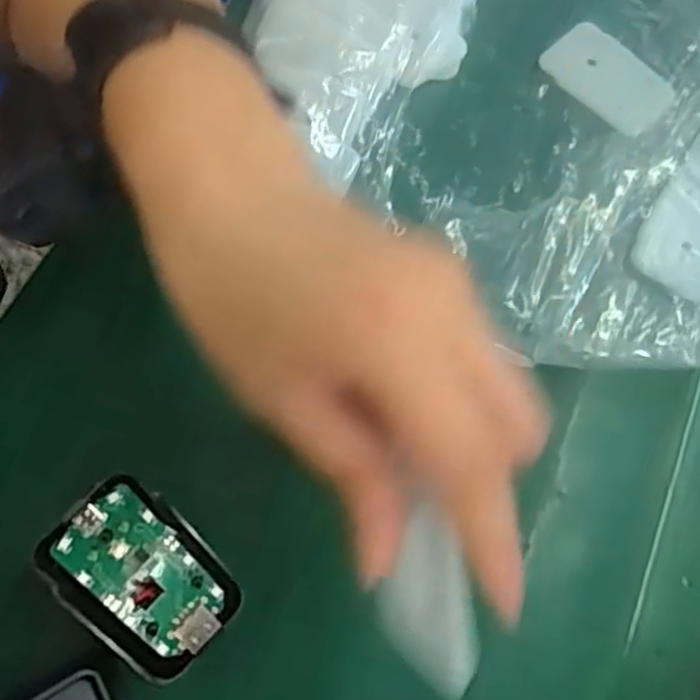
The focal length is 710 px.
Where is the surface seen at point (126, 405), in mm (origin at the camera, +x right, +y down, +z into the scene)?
(-92, 22, 315)

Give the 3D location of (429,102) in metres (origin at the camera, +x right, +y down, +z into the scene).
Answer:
(0.042, -0.130, 0.360)

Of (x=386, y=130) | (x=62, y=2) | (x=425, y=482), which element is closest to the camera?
(x=425, y=482)

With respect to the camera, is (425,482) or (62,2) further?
(62,2)

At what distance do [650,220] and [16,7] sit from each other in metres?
0.282

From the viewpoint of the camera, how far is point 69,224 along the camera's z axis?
9.36 inches

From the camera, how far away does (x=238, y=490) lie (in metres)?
0.322

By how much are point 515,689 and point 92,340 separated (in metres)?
0.216

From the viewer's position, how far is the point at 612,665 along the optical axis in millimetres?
293

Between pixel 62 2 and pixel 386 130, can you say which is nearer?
pixel 62 2

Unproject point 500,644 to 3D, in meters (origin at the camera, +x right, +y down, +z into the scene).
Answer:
(0.060, 0.114, 0.292)

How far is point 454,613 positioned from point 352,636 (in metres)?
0.122

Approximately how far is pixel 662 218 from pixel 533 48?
122 millimetres

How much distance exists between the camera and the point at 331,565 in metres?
0.311

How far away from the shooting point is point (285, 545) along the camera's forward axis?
315 mm

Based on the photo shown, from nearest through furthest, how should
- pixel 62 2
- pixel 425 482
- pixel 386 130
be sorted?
pixel 425 482, pixel 62 2, pixel 386 130

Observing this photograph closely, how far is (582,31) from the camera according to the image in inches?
14.31

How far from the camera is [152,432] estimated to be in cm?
31.8

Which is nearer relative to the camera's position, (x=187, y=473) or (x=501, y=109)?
(x=187, y=473)

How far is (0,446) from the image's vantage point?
0.309 m

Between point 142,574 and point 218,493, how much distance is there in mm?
50

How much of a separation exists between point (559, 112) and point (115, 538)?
0.923 feet

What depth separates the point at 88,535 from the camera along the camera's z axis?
0.907 feet
